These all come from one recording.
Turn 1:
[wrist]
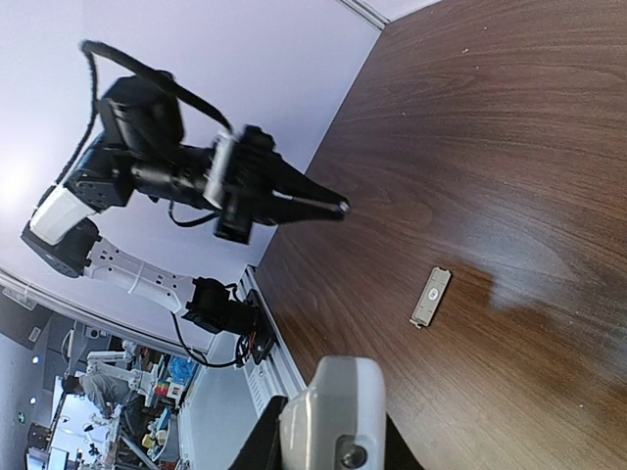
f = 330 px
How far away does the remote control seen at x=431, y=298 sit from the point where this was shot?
307 mm

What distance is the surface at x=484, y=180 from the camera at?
304 mm

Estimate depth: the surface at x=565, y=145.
231 mm

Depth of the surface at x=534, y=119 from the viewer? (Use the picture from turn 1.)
269 mm

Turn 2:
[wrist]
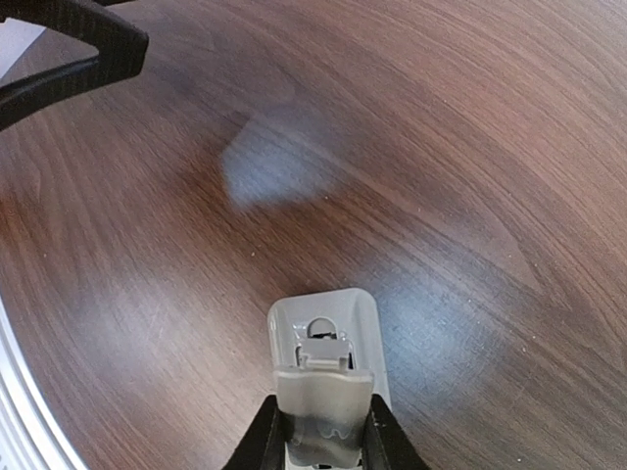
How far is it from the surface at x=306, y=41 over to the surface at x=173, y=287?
184 mm

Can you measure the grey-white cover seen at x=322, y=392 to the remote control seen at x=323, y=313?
66 mm

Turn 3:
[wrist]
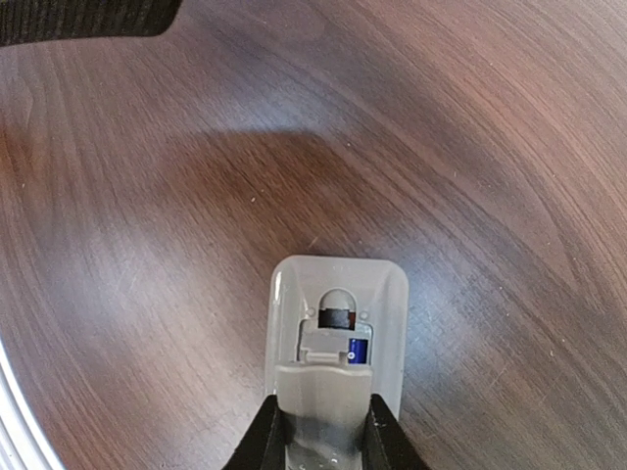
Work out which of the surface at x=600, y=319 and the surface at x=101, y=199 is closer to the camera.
The surface at x=600, y=319

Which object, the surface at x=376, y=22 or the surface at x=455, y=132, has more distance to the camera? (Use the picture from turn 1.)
The surface at x=376, y=22

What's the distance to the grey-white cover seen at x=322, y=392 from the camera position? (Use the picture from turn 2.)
70 mm

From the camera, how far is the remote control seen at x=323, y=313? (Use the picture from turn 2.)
136 mm

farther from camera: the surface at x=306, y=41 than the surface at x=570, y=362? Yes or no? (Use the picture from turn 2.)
Yes

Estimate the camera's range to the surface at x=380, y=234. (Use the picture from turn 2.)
164 mm

